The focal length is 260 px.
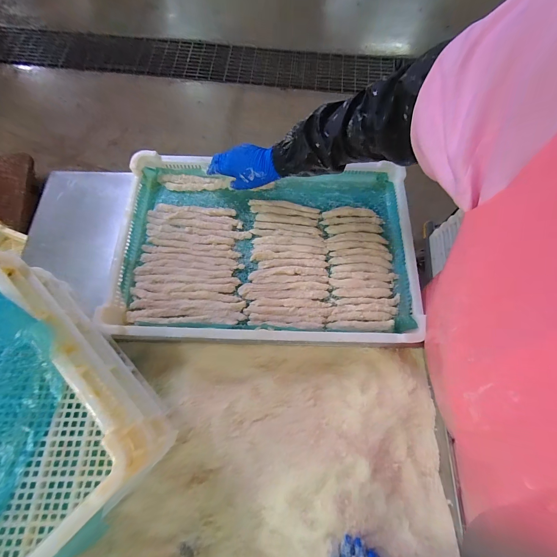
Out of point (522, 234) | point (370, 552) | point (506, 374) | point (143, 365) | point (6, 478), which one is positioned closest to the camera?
point (522, 234)

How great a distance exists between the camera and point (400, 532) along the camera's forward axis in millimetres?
434

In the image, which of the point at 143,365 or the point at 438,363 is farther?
the point at 143,365

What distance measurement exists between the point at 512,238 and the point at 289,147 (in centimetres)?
35.0

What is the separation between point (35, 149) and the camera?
1890 mm

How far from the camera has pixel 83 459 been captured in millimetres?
322

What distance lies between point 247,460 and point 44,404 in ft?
1.114

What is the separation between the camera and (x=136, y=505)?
18.05 inches

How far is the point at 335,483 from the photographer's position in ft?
1.490

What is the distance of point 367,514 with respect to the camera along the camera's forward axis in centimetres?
44.4

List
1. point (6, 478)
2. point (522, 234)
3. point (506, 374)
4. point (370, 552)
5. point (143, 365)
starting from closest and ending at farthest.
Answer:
point (522, 234) → point (506, 374) → point (6, 478) → point (370, 552) → point (143, 365)

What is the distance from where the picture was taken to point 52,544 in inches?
10.55

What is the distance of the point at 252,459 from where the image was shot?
0.489m

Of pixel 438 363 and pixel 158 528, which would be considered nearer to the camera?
pixel 438 363

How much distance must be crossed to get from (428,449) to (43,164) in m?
2.632

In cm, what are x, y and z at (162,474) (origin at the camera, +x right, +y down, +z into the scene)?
(-20.4, 34.5, 46.2)

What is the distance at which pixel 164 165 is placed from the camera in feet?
1.953

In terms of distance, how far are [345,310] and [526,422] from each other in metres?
0.306

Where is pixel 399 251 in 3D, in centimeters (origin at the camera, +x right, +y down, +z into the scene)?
(25.1, -5.7, 54.4)

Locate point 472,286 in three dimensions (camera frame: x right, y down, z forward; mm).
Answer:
(204, 9, 274)

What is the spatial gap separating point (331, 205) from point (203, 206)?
0.956ft

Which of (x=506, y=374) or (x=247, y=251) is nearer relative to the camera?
(x=506, y=374)

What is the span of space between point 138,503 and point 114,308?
0.343 metres
